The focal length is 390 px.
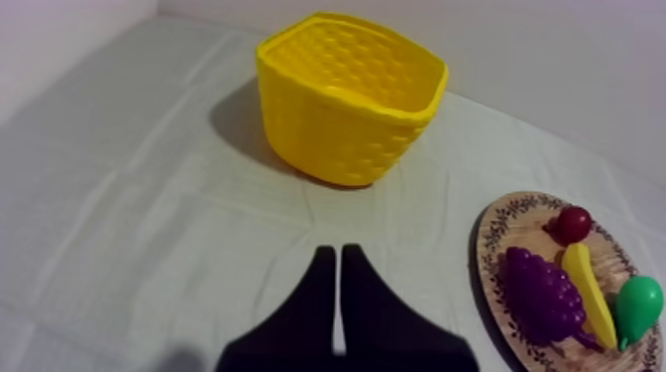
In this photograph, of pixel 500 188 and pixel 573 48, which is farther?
pixel 573 48

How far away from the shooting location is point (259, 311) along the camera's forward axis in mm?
284

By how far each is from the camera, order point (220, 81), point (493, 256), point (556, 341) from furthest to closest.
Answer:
point (220, 81), point (493, 256), point (556, 341)

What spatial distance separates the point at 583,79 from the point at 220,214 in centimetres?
68.8

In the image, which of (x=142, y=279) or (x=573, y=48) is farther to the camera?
(x=573, y=48)

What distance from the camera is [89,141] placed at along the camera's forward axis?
0.36m

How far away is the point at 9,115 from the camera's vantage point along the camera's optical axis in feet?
1.16

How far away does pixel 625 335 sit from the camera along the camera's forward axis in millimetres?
339

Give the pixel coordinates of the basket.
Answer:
(349, 98)

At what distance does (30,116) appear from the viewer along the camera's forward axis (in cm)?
36.7

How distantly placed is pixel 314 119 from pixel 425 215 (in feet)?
0.56

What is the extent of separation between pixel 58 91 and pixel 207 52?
0.25m

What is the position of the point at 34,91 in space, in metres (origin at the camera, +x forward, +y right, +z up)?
(0.394, -0.408, 0.134)

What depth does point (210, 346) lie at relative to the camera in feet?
0.82

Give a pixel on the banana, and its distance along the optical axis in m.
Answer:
(589, 294), 0.343 m

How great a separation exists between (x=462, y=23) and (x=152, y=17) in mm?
572

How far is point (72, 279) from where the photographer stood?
0.820 ft

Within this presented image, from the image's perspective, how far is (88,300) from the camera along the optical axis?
243mm

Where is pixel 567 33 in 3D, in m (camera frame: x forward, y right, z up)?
(0.559, 0.427, 0.284)
